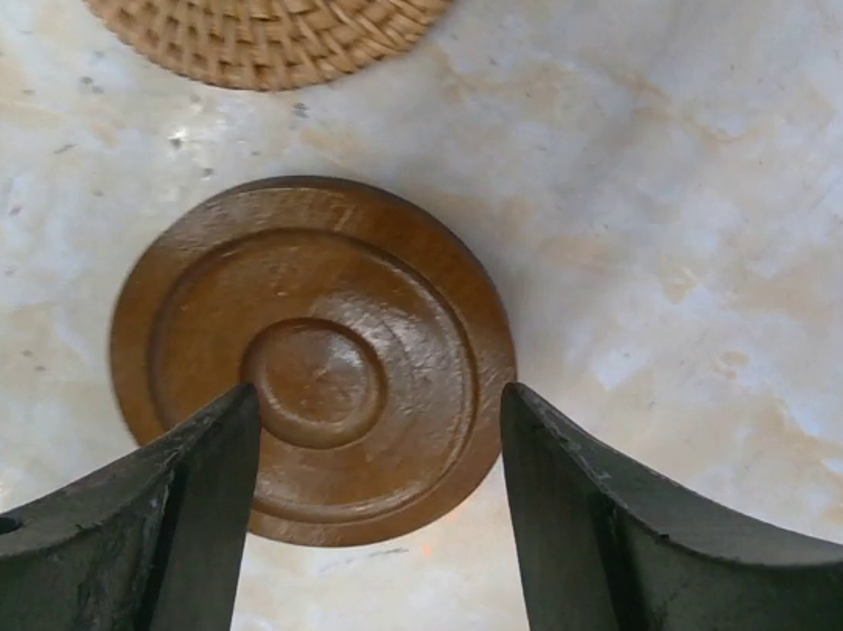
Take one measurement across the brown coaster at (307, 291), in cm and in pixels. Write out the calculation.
True size: about 10.8 cm
Edges: (165, 235), (479, 481)
Size in pixels = sqrt((479 - 165)^2 + (481 - 235)^2) = 399 px
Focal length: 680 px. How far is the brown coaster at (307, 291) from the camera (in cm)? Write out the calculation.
Depth = focal length * true size / size in pixels = 680 * 10.8 / 399 = 18.4 cm
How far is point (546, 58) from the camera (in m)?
0.152
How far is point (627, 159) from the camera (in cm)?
16.0
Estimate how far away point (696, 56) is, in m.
0.150
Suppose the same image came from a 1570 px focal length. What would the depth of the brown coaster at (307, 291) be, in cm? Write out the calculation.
Depth = focal length * true size / size in pixels = 1570 * 10.8 / 399 = 42.5 cm
